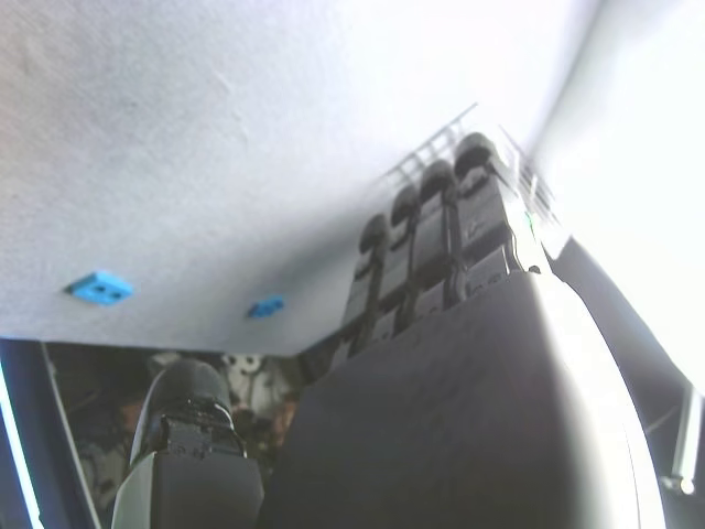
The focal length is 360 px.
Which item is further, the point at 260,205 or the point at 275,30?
the point at 260,205

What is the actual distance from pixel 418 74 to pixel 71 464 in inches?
25.35

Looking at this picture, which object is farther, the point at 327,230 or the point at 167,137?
the point at 327,230

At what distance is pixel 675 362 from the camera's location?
0.585m

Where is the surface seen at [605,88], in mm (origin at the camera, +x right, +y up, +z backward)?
(259, 219, -407)

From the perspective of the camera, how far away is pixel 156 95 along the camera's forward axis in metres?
0.196

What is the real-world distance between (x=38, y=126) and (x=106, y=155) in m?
0.036

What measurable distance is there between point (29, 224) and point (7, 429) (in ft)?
1.316

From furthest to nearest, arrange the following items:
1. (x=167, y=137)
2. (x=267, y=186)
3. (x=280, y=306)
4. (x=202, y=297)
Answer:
(x=280, y=306) > (x=202, y=297) > (x=267, y=186) > (x=167, y=137)

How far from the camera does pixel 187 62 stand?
0.190m

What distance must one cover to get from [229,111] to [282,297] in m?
0.354

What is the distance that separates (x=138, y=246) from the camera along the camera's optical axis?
0.292 metres

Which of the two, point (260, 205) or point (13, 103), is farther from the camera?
point (260, 205)

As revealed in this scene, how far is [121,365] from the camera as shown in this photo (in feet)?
4.446

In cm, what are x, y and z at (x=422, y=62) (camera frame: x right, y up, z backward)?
(3.5, 17.1, -28.3)

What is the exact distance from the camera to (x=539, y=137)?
1.772 feet

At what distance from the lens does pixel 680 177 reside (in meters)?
0.402

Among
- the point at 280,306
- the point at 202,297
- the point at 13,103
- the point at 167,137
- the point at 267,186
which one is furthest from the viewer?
the point at 280,306

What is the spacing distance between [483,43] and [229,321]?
1.490 feet

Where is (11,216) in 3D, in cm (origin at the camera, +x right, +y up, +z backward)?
(-21.8, 3.9, -21.0)

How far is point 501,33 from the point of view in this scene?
0.304m

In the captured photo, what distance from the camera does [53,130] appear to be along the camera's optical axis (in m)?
0.183

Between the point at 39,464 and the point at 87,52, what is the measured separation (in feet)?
1.759
